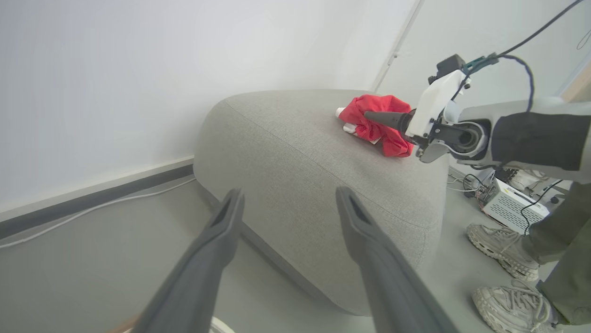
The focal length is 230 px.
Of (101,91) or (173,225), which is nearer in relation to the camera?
(101,91)

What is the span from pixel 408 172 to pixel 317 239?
8.68 inches

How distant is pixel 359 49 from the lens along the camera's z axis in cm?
121.8

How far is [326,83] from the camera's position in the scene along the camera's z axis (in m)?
1.169

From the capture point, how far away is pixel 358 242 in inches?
3.02

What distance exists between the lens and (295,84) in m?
0.970

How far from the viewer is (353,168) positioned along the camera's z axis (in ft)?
1.360

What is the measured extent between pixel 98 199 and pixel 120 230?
0.112m

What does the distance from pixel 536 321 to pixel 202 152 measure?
1025mm

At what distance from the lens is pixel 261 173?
18.08 inches

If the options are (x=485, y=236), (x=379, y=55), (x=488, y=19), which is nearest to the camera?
(x=485, y=236)

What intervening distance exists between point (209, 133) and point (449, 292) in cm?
86.4

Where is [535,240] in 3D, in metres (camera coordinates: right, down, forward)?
(0.888, 0.273, 0.785)

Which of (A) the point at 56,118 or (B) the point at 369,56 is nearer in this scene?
(A) the point at 56,118

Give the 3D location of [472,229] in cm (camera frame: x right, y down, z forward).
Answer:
(81.4, 29.0, 101.0)

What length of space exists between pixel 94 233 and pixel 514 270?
141.5 cm

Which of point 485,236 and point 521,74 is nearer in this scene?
point 485,236

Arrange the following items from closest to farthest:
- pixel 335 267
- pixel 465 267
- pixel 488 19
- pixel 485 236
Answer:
pixel 335 267, pixel 465 267, pixel 485 236, pixel 488 19

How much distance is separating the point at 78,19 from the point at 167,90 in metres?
0.214

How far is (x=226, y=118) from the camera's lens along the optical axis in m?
0.507

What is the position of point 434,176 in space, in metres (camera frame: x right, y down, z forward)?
(0.309, 0.021, 0.499)

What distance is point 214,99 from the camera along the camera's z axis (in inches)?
27.24

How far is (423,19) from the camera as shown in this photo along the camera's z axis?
1305 mm
